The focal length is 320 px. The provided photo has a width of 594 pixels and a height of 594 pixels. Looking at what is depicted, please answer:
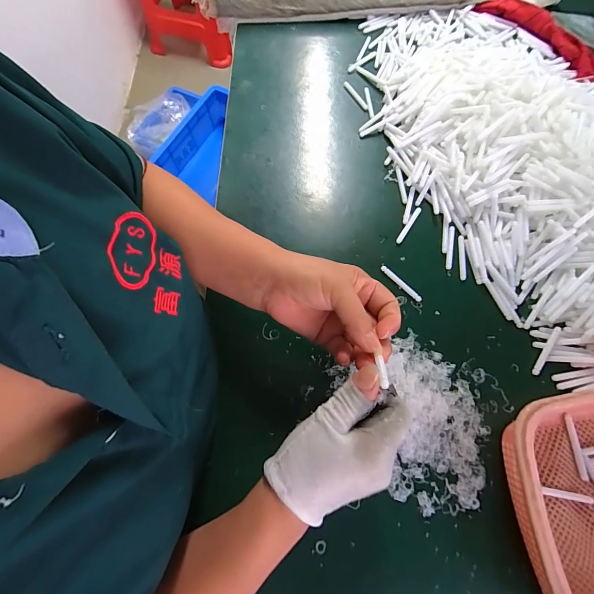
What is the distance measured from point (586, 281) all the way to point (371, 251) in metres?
0.235

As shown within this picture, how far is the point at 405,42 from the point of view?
517mm

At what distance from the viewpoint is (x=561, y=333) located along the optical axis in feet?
1.200

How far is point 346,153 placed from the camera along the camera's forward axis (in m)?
0.451

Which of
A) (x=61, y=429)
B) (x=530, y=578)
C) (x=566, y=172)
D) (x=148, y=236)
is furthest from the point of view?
(x=566, y=172)

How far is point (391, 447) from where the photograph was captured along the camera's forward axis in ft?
0.759

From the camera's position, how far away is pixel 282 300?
282 millimetres

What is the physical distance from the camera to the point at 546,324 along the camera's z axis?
0.371m

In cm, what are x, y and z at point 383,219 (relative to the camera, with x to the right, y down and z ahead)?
(11.1, -10.0, 41.7)

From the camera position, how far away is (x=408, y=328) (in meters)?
0.369

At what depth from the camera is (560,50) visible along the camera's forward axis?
1.635ft

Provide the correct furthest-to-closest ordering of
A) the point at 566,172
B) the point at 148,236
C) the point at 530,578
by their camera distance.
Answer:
the point at 566,172 → the point at 530,578 → the point at 148,236

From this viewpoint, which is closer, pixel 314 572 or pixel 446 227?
pixel 314 572

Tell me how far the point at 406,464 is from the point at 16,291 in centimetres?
33.7

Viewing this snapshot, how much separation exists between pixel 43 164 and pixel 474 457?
407 millimetres

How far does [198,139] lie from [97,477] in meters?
0.957

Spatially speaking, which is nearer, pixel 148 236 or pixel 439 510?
pixel 148 236

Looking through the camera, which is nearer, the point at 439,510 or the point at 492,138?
the point at 439,510

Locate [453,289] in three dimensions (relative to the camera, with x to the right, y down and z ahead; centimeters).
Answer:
(18.7, -0.9, 38.9)

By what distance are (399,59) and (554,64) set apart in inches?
9.51

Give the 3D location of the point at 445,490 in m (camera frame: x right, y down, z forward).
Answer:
(0.143, 0.186, 0.318)

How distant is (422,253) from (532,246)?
12.8 cm

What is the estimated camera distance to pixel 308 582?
0.971 ft
